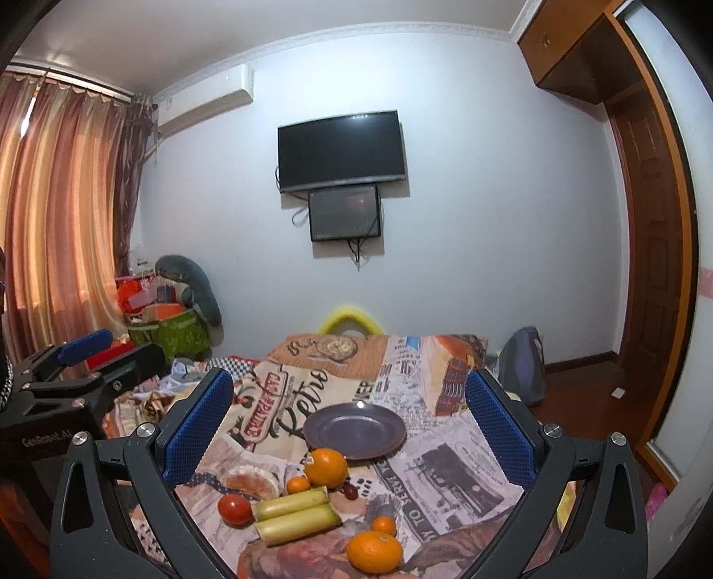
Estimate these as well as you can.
In this image, the depth of the red tomato at (235, 509) is roughly 10.0 inches.
The empty grey plate at (354, 430) sits deeper in the scene than the point at (453, 449), by 3.7 inches.
Measured point to point, the point at (247, 230) and the empty grey plate at (354, 430) are 58.1 inches apart.
The point at (247, 230) is at a depth of 64.3 inches.
